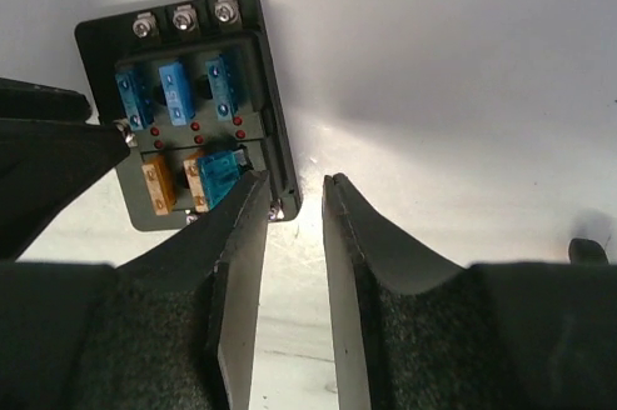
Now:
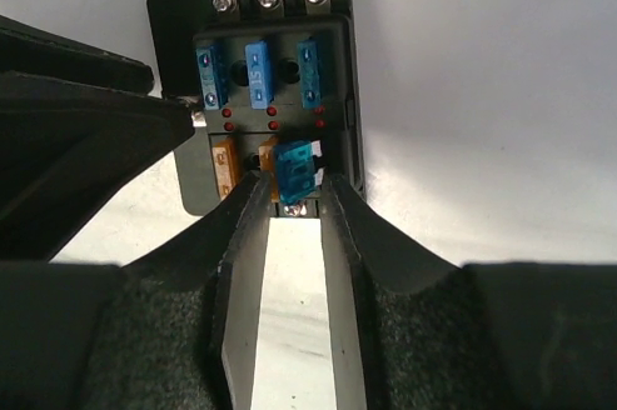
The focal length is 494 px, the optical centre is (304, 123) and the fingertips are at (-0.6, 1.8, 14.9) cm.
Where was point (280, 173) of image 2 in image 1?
[206, 184]
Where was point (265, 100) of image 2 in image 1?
[184, 117]
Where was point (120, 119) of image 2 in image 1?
[49, 146]
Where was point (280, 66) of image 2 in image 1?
[198, 84]
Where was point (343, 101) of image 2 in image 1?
[259, 111]
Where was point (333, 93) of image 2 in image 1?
[247, 104]
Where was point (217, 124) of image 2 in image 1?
[148, 143]
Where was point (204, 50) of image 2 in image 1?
[123, 75]
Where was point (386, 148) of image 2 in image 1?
[312, 150]
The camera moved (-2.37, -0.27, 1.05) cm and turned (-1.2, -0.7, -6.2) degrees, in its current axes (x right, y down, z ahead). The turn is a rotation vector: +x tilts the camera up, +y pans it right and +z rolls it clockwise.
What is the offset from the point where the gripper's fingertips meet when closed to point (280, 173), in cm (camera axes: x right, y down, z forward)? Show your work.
Match in image 1: (206, 184)
Lens distortion: small
With the camera's turn undone = (206, 184) rotated by (1.2, 0.7, 6.2) degrees = (207, 163)
Disparity in x = 207 - 280 = -73 px
Pixels from centre = 207 - 304 = -97 px
Depth = (focal length · move right - pixels from centre · move ahead) / disparity = (494 · (-2.37) - (-97) · 1.05) / (-73) = (-1170.78 - (-101.85)) / (-73) = -1068.93 / (-73) = 14.6 cm
Right of the camera = (x - centre x) · depth / focal length = (280 - 304) · 14.6 / 494 = -0.7 cm
Down from the camera = (y - centre y) · depth / focal length = (173 - 123) · 14.6 / 494 = 1.5 cm
Offset = (right, down, depth) - fingertips = (-0.7, 1.5, 14.6) - (-0.6, 1.8, 14.9) = (-0.1, -0.3, -0.3) cm
Between the fingers? yes
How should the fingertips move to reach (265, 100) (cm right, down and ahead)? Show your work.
Match in image 1: (184, 117)
Lens distortion: small
With the camera's turn undone = (184, 117) rotated by (1.2, 0.7, 6.2) degrees = (192, 94)
Disparity in x = 192 - 265 = -73 px
Pixels from centre = 192 - 304 = -112 px
Depth = (focal length · move right - pixels from centre · move ahead) / disparity = (494 · (-2.37) - (-112) · 1.05) / (-73) = (-1170.78 - (-117.6)) / (-73) = -1053.18 / (-73) = 14.4 cm
Right of the camera = (x - centre x) · depth / focal length = (265 - 304) · 14.4 / 494 = -1.1 cm
Down from the camera = (y - centre y) · depth / focal length = (100 - 123) · 14.4 / 494 = -0.7 cm
Offset = (right, down, depth) - fingertips = (-1.1, -0.7, 14.4) - (-0.6, 1.8, 14.9) = (-0.5, -2.5, -0.5) cm
Between the fingers? no
